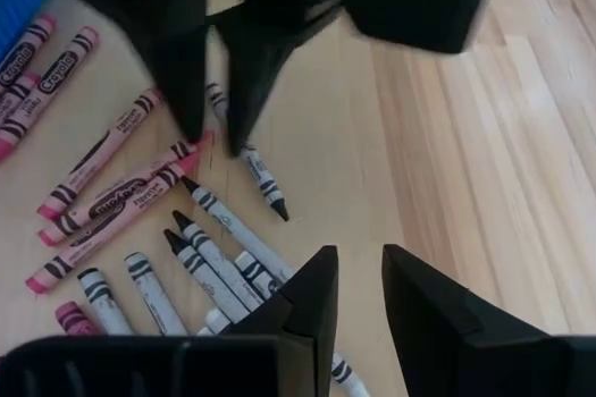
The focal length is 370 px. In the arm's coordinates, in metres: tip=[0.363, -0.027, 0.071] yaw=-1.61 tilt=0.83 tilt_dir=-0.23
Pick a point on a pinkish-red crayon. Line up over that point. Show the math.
Pinkish-red crayon: pixel (19, 123)
Where the gripper would land: (318, 303)
Offset right in the picture ≈ -0.150 m
Offset up in the picture ≈ 0.078 m
Picture right, in the arm's axes = (cos(yaw), sin(yaw)) = (cos(-1.61), sin(-1.61)) = (-0.039, -0.999)
Picture up, in the arm's axes = (-sin(yaw), cos(yaw)) = (0.999, -0.039)
Move = offset right × picture right + offset up × picture up = -0.150 × (-0.039, -0.999) + 0.078 × (0.999, -0.039) = (0.084, 0.147) m
New position = tip + move = (0.363, -0.027) + (0.084, 0.147) = (0.447, 0.120) m
Distance to move = √(0.084² + 0.147²) = 0.169 m
Lined up before moving (within 0.02 m)? 0.169 ≥ 0.02, so no
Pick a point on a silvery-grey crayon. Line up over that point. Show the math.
Silvery-grey crayon: pixel (141, 271)
Where the gripper would land: (318, 303)
Offset right in the picture ≈ -0.081 m
Offset up in the picture ≈ 0.010 m
Picture right, in the arm's axes = (cos(yaw), sin(yaw)) = (cos(-1.61), sin(-1.61)) = (-0.039, -0.999)
Picture up, in the arm's axes = (-sin(yaw), cos(yaw)) = (0.999, -0.039)
Move = offset right × picture right + offset up × picture up = -0.081 × (-0.039, -0.999) + 0.010 × (0.999, -0.039) = (0.013, 0.081) m
New position = tip + move = (0.363, -0.027) + (0.013, 0.081) = (0.376, 0.054) m
Distance to move = √(0.013² + 0.081²) = 0.082 m
Lined up before moving (within 0.02 m)? 0.082 ≥ 0.02, so no
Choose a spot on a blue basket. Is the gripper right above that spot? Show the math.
Blue basket: pixel (2, 7)
Where the gripper would land: (318, 303)
Offset right in the picture ≈ -0.173 m
Offset up in the picture ≈ 0.140 m
Picture right, in the arm's axes = (cos(yaw), sin(yaw)) = (cos(-1.61), sin(-1.61)) = (-0.039, -0.999)
Picture up, in the arm's axes = (-sin(yaw), cos(yaw)) = (0.999, -0.039)
Move = offset right × picture right + offset up × picture up = -0.173 × (-0.039, -0.999) + 0.140 × (0.999, -0.039) = (0.147, 0.167) m
New position = tip + move = (0.363, -0.027) + (0.147, 0.167) = (0.510, 0.140) m
Distance to move = √(0.147² + 0.167²) = 0.222 m
Lined up (within 0.02 m)? 0.222 ≥ 0.02, so no
